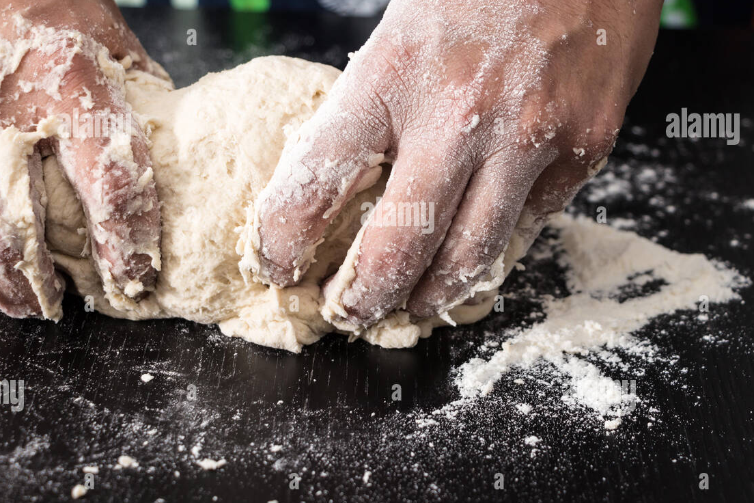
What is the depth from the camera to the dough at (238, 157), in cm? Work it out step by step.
Edge pixels: (74, 287), (504, 263)
Real span parallel to the image plane: about 15.9 cm
Span in pixels = sqrt((504 - 74)^2 + (287 - 263)^2) = 431 px
Focal length: about 1370 px
Depth = focal length * real span / span in pixels = 1370 * 15.9 / 431 = 50.5 cm
